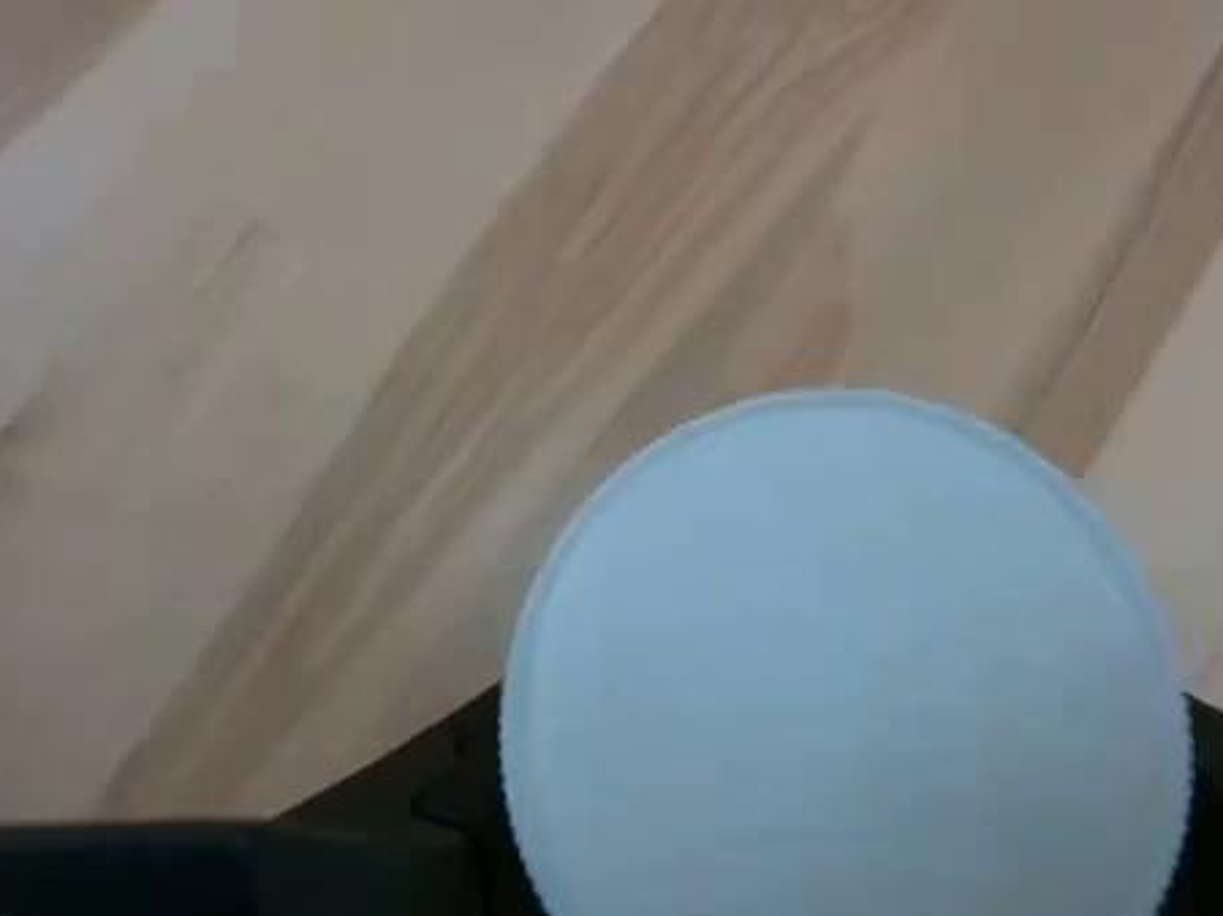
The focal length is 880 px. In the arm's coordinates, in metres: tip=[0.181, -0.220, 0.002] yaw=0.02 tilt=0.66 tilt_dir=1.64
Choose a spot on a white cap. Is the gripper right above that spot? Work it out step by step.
White cap: at (852, 743)
Where the gripper would land: (805, 650)
Error right in the image ≈ 0.001 m
Error up in the image ≈ -0.013 m
Image right, in the arm's axes = (cos(yaw), sin(yaw)) = (cos(0.02), sin(0.02)) = (1.000, 0.020)
Image up, in the arm's axes = (-sin(yaw), cos(yaw)) = (-0.020, 1.000)
Move = error right × image right + error up × image up = 0.001 × (1.000, 0.020) + (-0.013) × (-0.020, 1.000) = (0.001, -0.013) m
Target = tip + move = (0.181, -0.220) + (0.001, -0.013) = (0.182, -0.233) m
Length of the move = √(0.001² + (-0.013)²) = 0.013 m
Lined up (within 0.02 m)? 0.013 < 0.02, so yes
